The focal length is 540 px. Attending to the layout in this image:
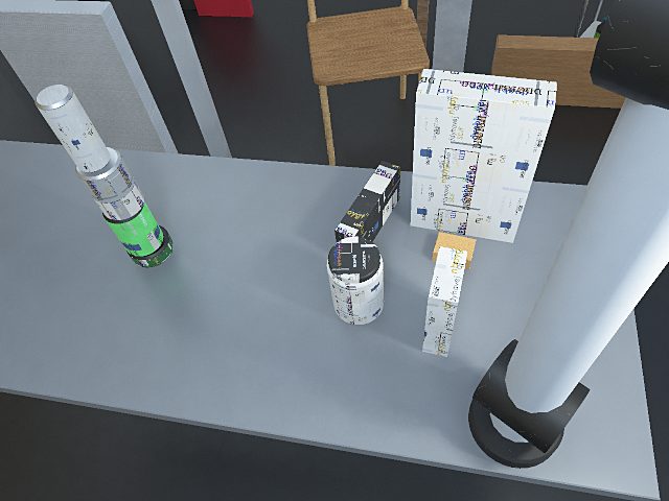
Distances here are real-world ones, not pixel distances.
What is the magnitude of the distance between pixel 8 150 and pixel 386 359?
1.04 m

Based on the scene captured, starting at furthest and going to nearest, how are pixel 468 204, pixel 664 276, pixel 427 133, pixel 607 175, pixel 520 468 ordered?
pixel 664 276 → pixel 468 204 → pixel 427 133 → pixel 520 468 → pixel 607 175

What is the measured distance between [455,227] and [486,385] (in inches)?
15.23

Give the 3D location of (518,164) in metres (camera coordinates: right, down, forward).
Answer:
(0.291, -0.136, 0.854)

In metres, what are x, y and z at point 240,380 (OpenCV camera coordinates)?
(-0.156, 0.217, 0.905)

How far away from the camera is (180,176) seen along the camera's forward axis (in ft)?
3.91

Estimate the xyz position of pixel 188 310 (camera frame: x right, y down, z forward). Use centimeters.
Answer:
(-26.7, 11.0, 99.3)

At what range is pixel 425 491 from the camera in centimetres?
159.4

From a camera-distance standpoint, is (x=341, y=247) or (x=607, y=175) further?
(x=341, y=247)

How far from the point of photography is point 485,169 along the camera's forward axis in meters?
0.88

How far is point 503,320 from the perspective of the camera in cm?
92.5

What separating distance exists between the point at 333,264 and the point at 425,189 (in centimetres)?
24.1

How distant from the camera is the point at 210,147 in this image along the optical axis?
2266 millimetres

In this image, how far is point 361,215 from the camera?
965 mm

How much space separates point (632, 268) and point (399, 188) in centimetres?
68.3

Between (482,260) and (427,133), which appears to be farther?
(482,260)

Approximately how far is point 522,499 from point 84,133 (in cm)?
148.3

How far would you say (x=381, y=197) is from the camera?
0.99 metres

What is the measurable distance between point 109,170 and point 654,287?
183.9cm

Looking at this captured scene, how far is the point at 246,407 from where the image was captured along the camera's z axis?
87.7cm

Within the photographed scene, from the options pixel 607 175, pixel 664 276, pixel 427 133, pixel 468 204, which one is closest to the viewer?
pixel 607 175

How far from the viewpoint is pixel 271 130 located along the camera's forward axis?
2553 mm

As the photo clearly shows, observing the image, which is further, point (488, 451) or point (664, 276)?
point (664, 276)
